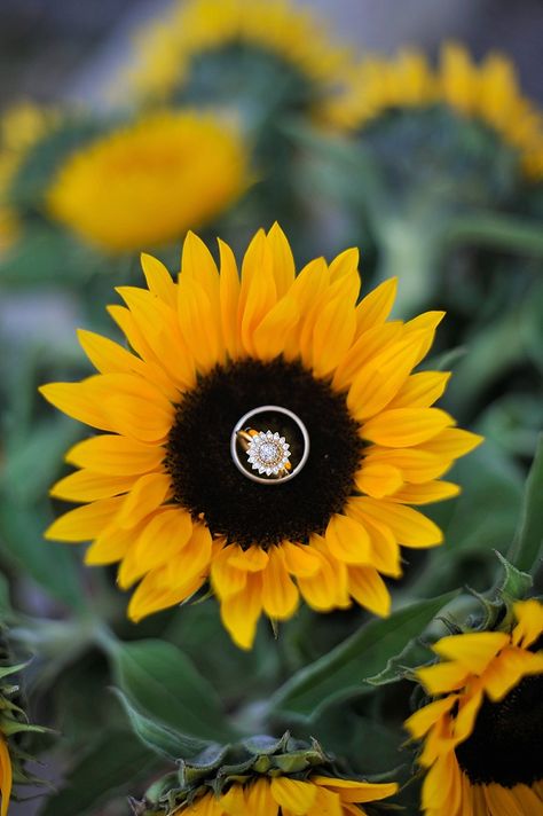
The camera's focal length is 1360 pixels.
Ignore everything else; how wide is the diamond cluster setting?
0.5 inches
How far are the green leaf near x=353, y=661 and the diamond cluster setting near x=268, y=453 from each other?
2.5 inches
